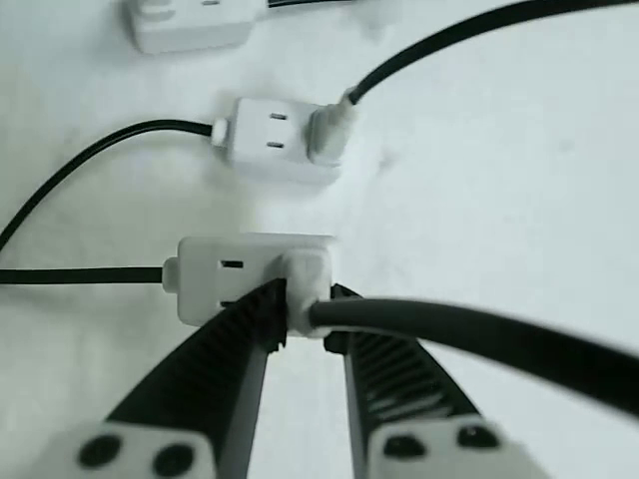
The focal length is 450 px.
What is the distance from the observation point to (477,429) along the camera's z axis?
0.077 metres

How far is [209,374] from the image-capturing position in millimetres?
95

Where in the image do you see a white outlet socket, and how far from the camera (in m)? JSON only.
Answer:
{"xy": [224, 277], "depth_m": 0.125}

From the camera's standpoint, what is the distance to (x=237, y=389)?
0.299 feet

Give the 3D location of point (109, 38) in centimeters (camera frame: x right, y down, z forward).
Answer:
(-8.6, -8.2, 19.2)

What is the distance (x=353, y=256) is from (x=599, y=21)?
19.0 centimetres

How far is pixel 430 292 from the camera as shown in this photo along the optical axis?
0.687 feet

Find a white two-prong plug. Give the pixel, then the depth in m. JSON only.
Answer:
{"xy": [307, 271], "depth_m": 0.124}

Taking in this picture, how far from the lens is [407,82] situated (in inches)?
8.60

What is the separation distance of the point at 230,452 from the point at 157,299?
117 mm

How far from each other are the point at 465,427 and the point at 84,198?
0.166m

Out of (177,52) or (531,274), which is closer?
(177,52)

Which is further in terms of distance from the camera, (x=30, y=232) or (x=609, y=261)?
(x=609, y=261)

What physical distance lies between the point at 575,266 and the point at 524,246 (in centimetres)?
2.9

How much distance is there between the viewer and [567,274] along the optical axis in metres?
0.224

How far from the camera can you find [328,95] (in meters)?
0.209

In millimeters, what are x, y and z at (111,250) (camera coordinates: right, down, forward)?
(-82, 7, 184)

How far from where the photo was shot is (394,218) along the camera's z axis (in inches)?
8.27

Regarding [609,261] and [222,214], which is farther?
[609,261]
